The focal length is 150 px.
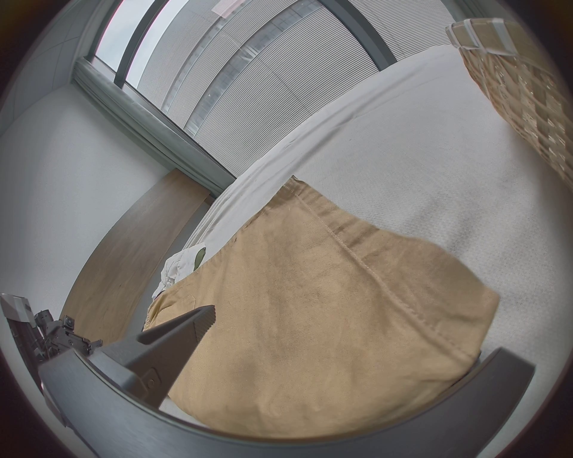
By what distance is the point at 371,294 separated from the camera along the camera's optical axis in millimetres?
71

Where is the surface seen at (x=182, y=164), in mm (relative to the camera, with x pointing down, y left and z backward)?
(-526, 841, -1049)

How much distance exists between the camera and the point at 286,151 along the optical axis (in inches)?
17.87

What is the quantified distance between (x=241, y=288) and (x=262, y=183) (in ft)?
0.955

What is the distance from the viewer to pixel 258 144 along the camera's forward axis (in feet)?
3.402

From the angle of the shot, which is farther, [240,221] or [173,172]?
[173,172]

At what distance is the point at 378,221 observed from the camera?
3.67 inches

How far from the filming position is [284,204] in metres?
0.205

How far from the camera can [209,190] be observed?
126.9cm

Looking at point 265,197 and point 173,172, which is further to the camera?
point 173,172

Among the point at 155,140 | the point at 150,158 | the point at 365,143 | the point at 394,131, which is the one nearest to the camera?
the point at 394,131

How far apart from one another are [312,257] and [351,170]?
0.102 metres

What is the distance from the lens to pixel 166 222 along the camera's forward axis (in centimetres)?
90.3

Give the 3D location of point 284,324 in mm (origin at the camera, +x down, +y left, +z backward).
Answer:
(66, 1, -97)

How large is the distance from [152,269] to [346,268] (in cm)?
107.1

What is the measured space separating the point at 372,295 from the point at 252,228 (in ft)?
0.617

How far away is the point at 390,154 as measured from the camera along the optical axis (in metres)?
0.119

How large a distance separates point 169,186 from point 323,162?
4.192ft

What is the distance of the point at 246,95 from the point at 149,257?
3.920 feet

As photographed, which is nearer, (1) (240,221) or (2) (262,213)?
(2) (262,213)

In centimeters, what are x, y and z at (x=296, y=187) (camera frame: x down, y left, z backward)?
(-5.7, -1.4, -20.5)

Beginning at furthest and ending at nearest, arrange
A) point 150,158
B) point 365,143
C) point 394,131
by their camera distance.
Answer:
1. point 150,158
2. point 365,143
3. point 394,131

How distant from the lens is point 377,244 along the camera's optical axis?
3.33 inches
